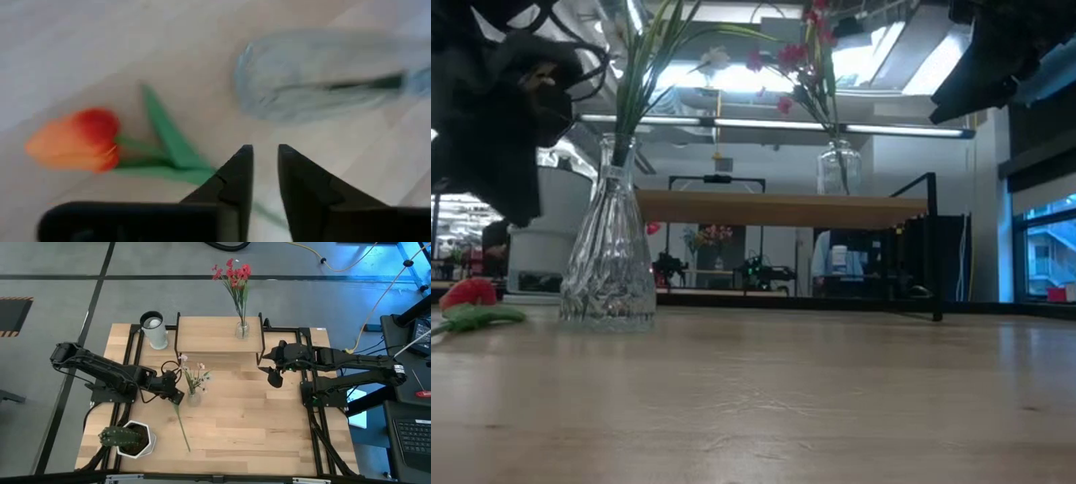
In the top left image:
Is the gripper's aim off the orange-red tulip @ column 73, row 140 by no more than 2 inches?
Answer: No
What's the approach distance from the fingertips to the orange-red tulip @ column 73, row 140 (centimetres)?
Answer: ~3.8 centimetres
